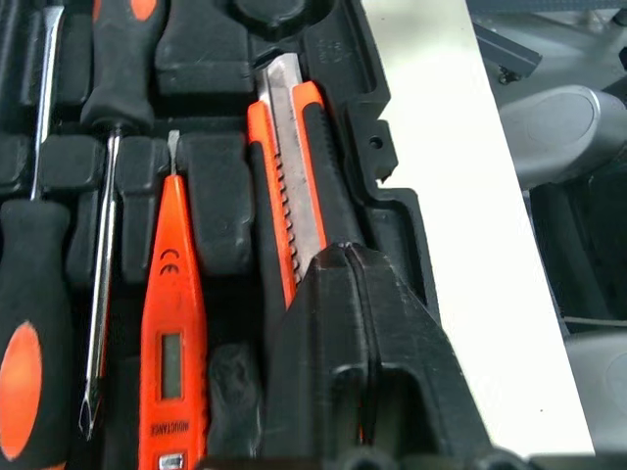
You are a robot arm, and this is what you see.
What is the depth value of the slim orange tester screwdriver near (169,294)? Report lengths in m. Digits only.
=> 0.109
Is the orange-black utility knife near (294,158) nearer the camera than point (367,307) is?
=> no
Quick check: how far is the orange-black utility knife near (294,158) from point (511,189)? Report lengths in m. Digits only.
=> 0.100
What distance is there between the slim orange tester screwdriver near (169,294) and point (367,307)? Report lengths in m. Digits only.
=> 0.065
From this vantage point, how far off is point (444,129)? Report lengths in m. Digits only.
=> 0.174
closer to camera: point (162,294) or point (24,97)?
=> point (162,294)
